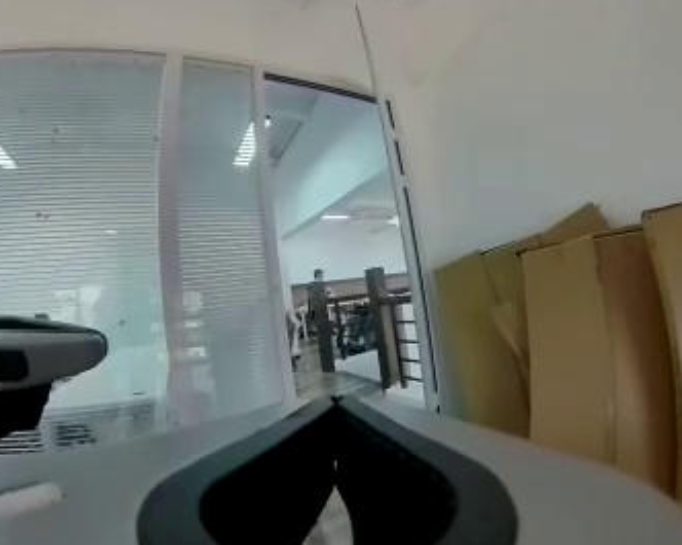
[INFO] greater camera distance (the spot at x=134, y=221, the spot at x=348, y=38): the spot at x=348, y=38
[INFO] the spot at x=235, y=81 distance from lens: 1289 millimetres
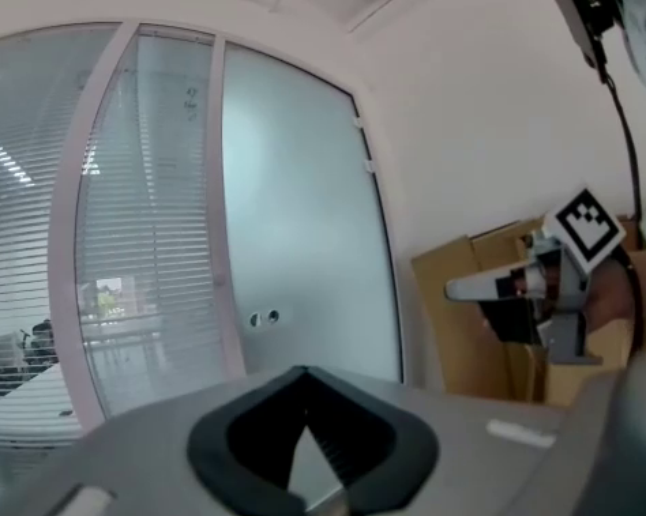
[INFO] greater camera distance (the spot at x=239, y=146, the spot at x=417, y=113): the spot at x=417, y=113
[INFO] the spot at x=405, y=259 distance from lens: 1155 millimetres
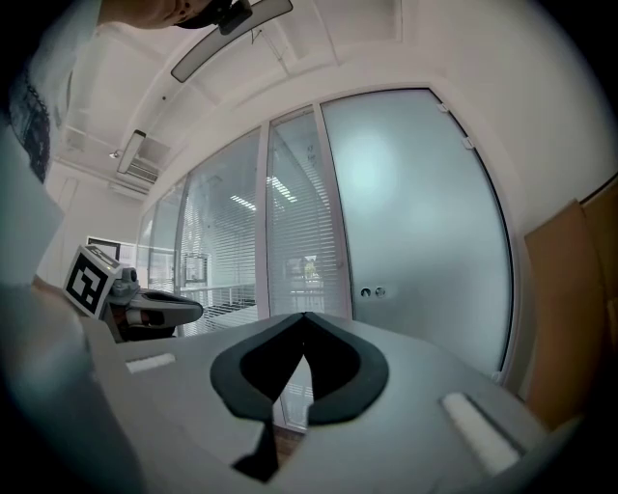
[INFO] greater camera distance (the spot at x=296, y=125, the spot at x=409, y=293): the spot at x=296, y=125
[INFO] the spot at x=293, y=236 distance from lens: 726 millimetres
